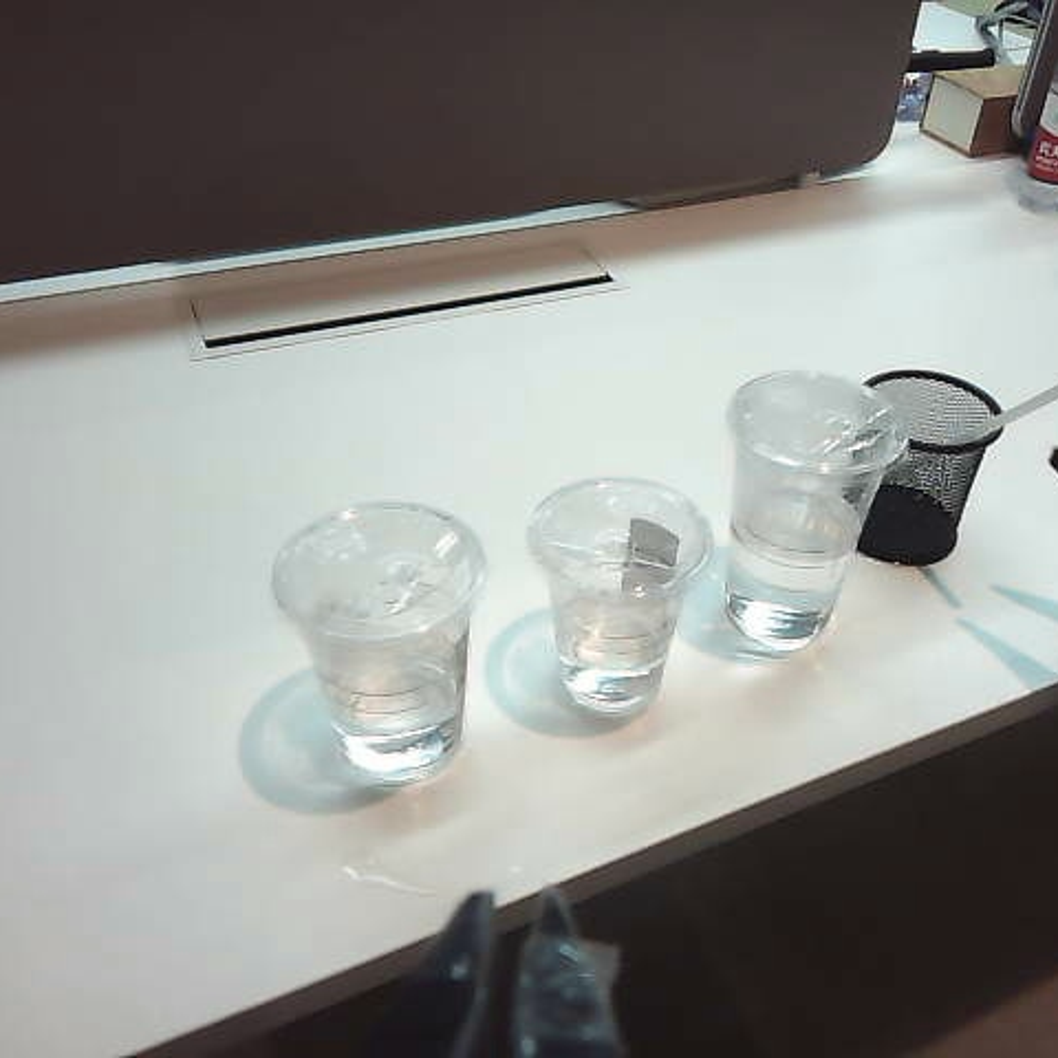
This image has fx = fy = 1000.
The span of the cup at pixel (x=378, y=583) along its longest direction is 5.4 inches.
